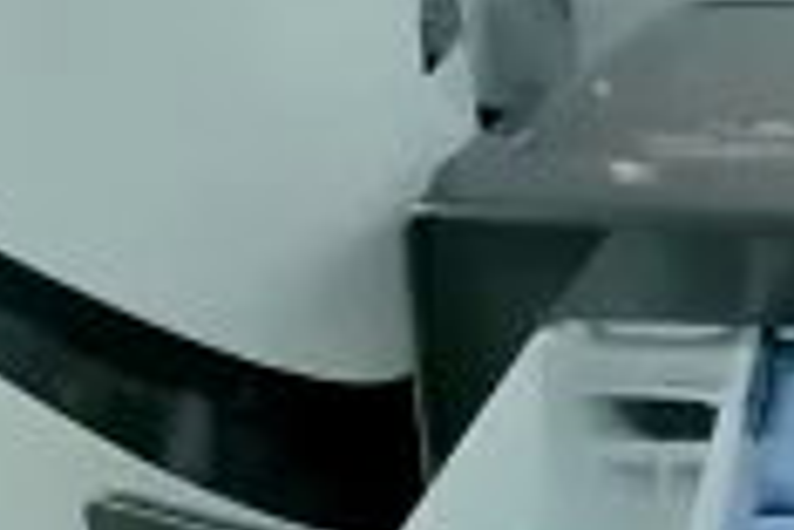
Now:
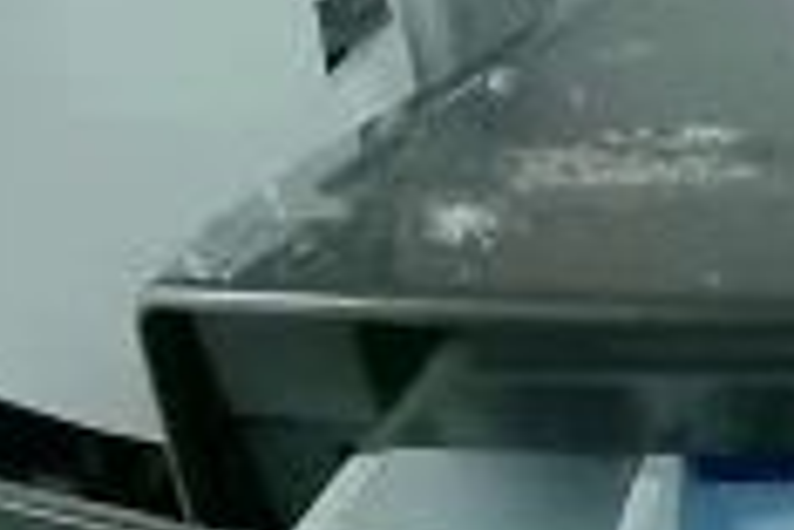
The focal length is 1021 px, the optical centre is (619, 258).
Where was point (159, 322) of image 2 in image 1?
[420, 229]
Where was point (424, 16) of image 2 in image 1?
[474, 33]
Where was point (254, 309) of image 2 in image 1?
[493, 223]
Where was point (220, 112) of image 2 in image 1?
[340, 94]
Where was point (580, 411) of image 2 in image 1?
[713, 286]
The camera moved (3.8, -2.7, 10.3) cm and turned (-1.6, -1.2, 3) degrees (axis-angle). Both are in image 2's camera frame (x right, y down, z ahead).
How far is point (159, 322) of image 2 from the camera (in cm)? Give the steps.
In image 1: (420, 229)
Lens distortion: too large to triangulate
Depth ≈ 19.5 cm
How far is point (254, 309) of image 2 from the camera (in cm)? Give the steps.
In image 1: (493, 223)
Lens distortion: too large to triangulate
Depth ≈ 18.8 cm
